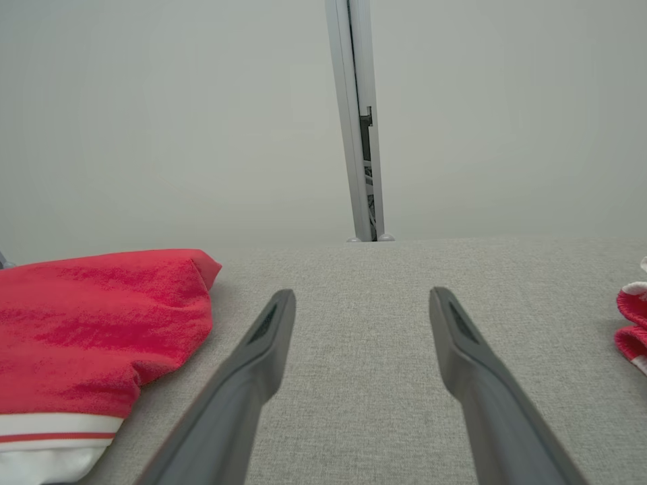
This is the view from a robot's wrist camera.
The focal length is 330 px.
<question>Find the distance between the point at column 299, row 76 and the camera. In cm, please.</question>
<answer>62.9</answer>
<question>I'd like to know how much farther the point at column 138, row 112 is than the point at column 442, row 271 from where the camera is. In cm, please.</question>
<answer>37.2</answer>
<question>How far is the point at column 572, row 182 from me, looking through this camera, in cm?</question>
<answer>60.0</answer>
